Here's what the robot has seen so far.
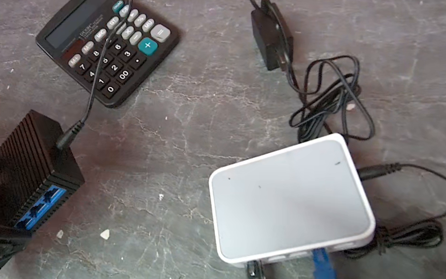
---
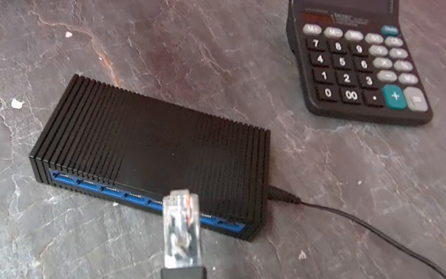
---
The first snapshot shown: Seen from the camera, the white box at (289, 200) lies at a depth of 231 millimeters.
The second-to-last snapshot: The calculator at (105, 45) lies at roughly 357 millimeters from the camera.
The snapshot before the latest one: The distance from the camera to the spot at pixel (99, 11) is 383 millimeters.
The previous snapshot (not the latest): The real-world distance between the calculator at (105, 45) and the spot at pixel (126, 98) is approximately 71 millimeters.
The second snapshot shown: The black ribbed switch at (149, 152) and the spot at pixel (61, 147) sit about 51 millimeters from each other.
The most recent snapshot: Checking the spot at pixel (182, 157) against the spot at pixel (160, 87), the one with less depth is the spot at pixel (182, 157).
